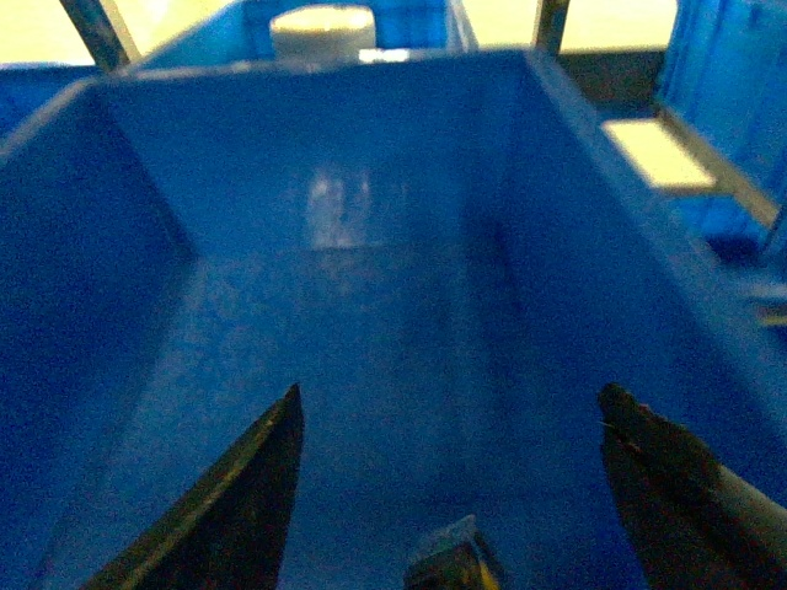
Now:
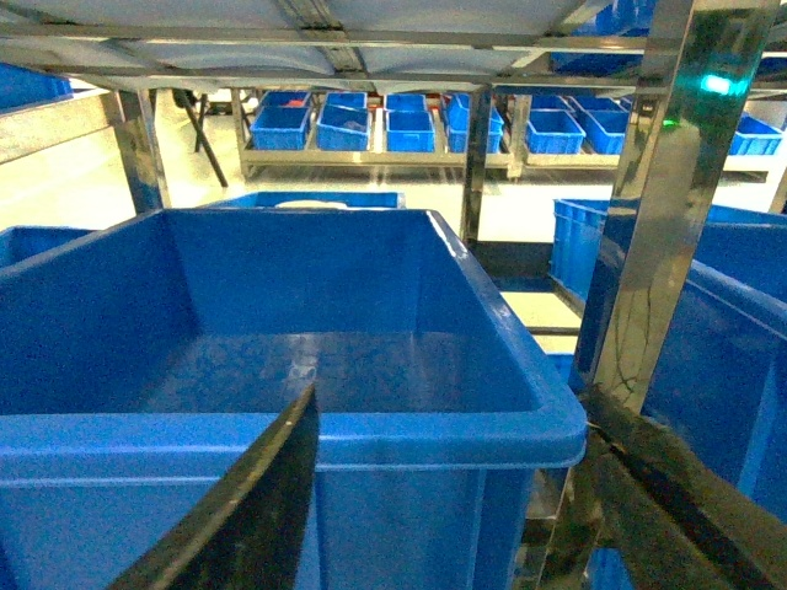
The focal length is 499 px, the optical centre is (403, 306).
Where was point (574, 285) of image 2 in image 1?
[701, 120]
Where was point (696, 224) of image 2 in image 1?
out of view
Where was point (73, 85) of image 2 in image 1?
out of view
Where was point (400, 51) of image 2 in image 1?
out of view
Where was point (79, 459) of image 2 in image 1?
out of view
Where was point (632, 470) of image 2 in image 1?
on the gripper
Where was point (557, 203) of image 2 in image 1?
out of view
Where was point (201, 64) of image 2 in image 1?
out of view
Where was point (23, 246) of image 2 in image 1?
out of view
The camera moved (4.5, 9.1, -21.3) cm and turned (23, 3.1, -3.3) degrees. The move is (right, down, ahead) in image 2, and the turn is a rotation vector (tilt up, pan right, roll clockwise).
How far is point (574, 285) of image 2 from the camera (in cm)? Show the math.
In image 1: (701, 120)
Lens distortion: small
Without the rotation = (701, 120) rotated by (-23, -3.1, 3.3) degrees = (654, 345)
Parallax in x = 654 − 574 = 80 px
Pixels from centre = 654 − 403 = 251 px
Depth = (focal length × move right − pixels from centre × move ahead) ÷ parallax = (499 × 4.5 − 251 × (-21.3)) ÷ 80 = (2245.5 − (-5346.3)) ÷ 80 = 7591.8 ÷ 80 = 94.9 cm
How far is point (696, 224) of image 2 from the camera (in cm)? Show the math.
In image 1: out of view, so can't triangulate
Estimated depth ≈ 26.9 cm
